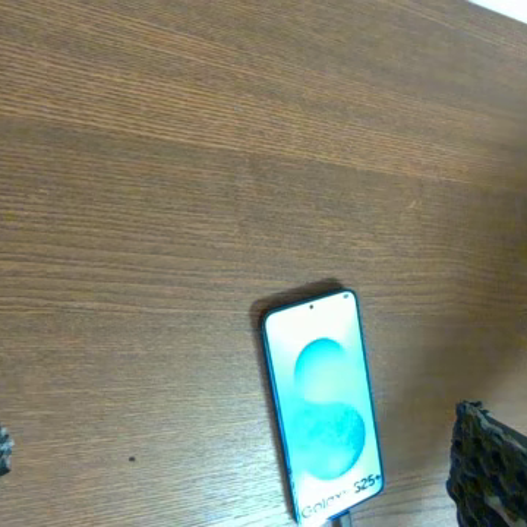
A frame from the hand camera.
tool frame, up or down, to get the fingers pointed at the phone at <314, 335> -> down
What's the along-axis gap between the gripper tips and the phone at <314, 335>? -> 19.4 centimeters
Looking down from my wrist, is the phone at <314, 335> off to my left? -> no
